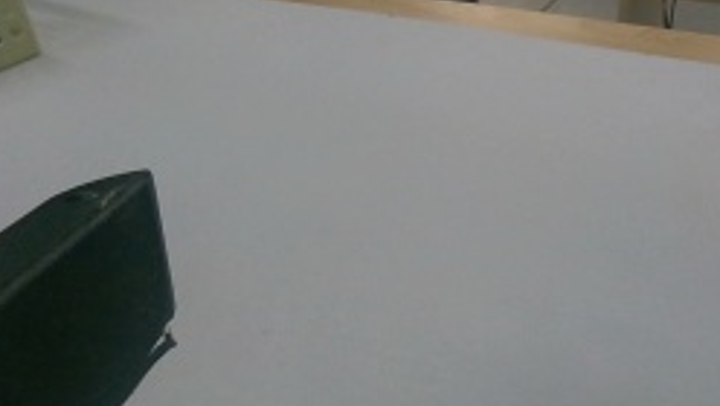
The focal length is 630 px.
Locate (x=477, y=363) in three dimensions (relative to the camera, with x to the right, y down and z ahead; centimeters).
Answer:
(4.2, 5.7, 22.0)

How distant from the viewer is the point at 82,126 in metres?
0.400

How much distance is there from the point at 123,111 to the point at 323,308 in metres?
0.231

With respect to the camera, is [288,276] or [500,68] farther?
[500,68]

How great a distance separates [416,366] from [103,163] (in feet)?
0.736

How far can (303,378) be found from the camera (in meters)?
0.225

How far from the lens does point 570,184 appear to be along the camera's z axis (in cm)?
30.0

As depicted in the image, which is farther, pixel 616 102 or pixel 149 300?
pixel 616 102

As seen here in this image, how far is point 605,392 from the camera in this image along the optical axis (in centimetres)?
20.3

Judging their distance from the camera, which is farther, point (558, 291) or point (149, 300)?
point (558, 291)

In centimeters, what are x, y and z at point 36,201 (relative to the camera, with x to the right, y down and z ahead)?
(-16.1, -0.1, 33.6)

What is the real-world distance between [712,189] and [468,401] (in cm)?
16.7

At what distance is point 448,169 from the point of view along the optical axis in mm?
320

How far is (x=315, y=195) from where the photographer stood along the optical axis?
31.4 cm

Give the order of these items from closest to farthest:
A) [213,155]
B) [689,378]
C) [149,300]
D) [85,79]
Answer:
[149,300] < [689,378] < [213,155] < [85,79]

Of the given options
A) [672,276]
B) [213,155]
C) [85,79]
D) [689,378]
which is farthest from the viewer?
[85,79]

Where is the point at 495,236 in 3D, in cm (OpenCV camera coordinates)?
(6.0, 1.5, 27.4)

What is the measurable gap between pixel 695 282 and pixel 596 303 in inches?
1.66

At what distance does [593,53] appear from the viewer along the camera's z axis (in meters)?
0.416

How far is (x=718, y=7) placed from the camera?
137.3cm

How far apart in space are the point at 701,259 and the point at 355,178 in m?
0.165

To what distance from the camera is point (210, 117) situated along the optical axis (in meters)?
0.393

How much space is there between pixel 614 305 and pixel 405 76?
0.748ft
